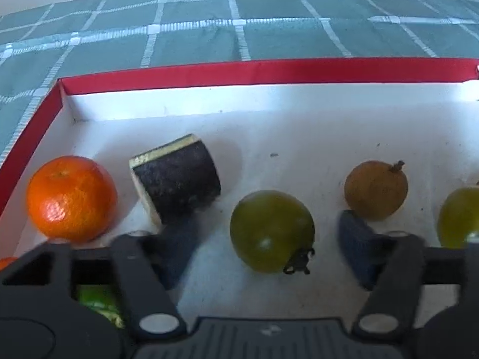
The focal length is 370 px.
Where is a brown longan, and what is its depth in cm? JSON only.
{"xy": [375, 190], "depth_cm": 16.4}
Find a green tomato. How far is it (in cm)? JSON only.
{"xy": [272, 237], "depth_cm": 13.3}
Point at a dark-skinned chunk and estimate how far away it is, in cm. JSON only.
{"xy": [177, 182], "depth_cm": 15.0}
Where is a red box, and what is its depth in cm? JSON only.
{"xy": [279, 70], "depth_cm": 23.8}
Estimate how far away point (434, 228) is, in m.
0.168
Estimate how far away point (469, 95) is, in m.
0.256
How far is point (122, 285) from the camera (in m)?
0.072
